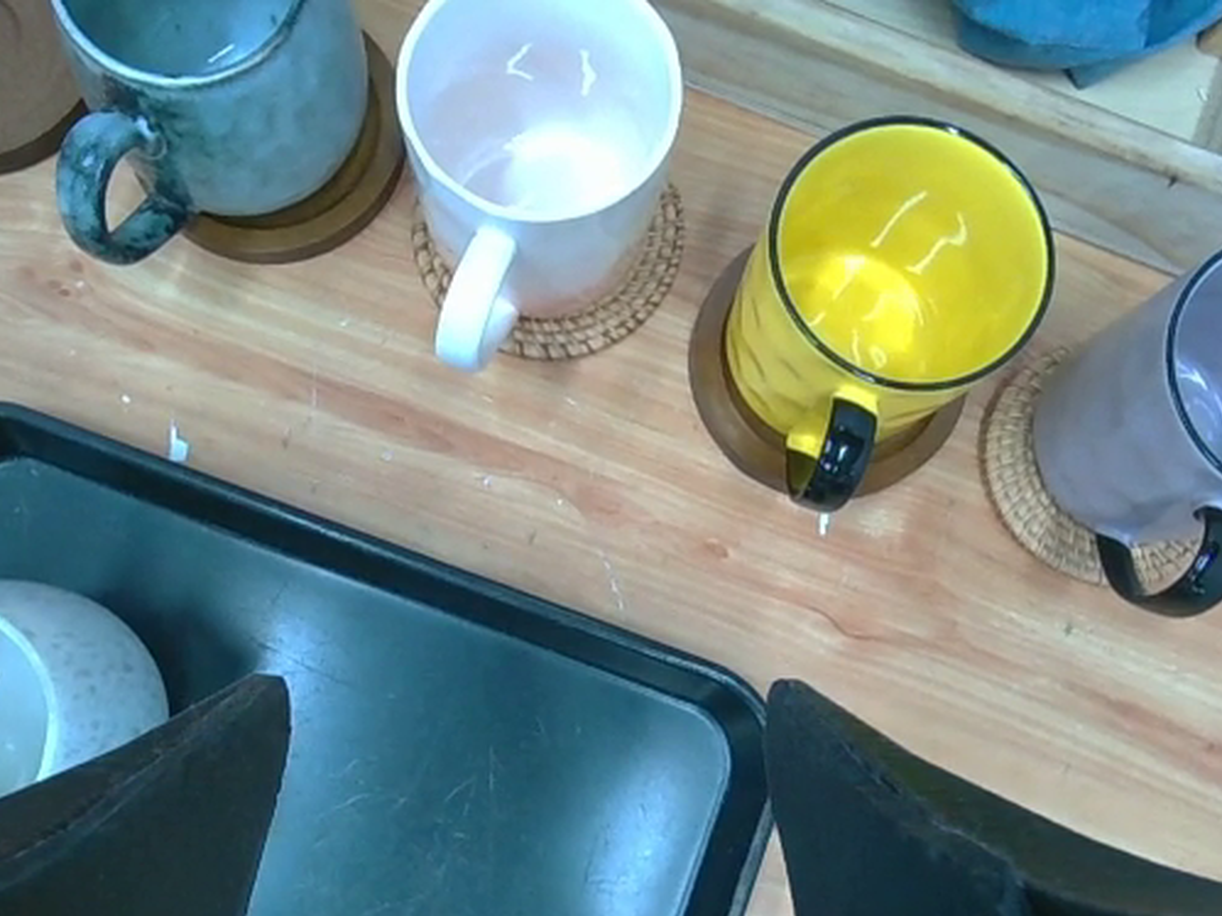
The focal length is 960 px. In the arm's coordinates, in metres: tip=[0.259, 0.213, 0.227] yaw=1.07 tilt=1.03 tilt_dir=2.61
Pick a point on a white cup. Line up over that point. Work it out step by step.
White cup: pixel (539, 108)
Where the gripper would land: (523, 723)
Gap right in the picture: about 0.005 m
Gap up in the picture: about 0.225 m
Picture right, in the arm's axes = (cos(yaw), sin(yaw)) = (cos(1.07), sin(1.07)) = (0.480, 0.877)
Picture up, in the arm's axes = (-sin(yaw), cos(yaw)) = (-0.877, 0.480)
Move = gap right * picture right + gap up * picture up = 0.005 * (0.480, 0.877) + 0.225 * (-0.877, 0.480) = (-0.195, 0.112) m
Goal = tip + move = (0.259, 0.213) + (-0.195, 0.112) = (0.064, 0.325) m
Distance to move = sqrt((-0.195)^2 + 0.112^2) = 0.225 m
Already lined up (within 0.02 m)? 0.225 >= 0.02, so no
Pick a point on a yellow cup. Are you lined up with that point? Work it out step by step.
Yellow cup: pixel (899, 275)
Where the gripper would land: (523, 723)
Gap right in the picture: about 0.140 m
Gap up in the picture: about 0.165 m
Picture right, in the arm's axes = (cos(yaw), sin(yaw)) = (cos(1.07), sin(1.07)) = (0.480, 0.877)
Picture up, in the arm's axes = (-sin(yaw), cos(yaw)) = (-0.877, 0.480)
Move = gap right * picture right + gap up * picture up = 0.140 * (0.480, 0.877) + 0.165 * (-0.877, 0.480) = (-0.078, 0.202) m
Goal = tip + move = (0.259, 0.213) + (-0.078, 0.202) = (0.181, 0.415) m
Distance to move = sqrt((-0.078)^2 + 0.202^2) = 0.217 m
Lined up (within 0.02 m)? 0.217 >= 0.02, so no
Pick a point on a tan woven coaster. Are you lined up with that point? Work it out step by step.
Tan woven coaster: pixel (574, 336)
Where the gripper would land: (523, 723)
Gap right in the picture: about 0.019 m
Gap up in the picture: about 0.148 m
Picture right, in the arm's axes = (cos(yaw), sin(yaw)) = (cos(1.07), sin(1.07)) = (0.480, 0.877)
Picture up, in the arm's axes = (-sin(yaw), cos(yaw)) = (-0.877, 0.480)
Move = gap right * picture right + gap up * picture up = 0.019 * (0.480, 0.877) + 0.148 * (-0.877, 0.480) = (-0.121, 0.088) m
Goal = tip + move = (0.259, 0.213) + (-0.121, 0.088) = (0.138, 0.301) m
Distance to move = sqrt((-0.121)^2 + 0.088^2) = 0.150 m
Lined up (within 0.02 m)? 0.150 >= 0.02, so no
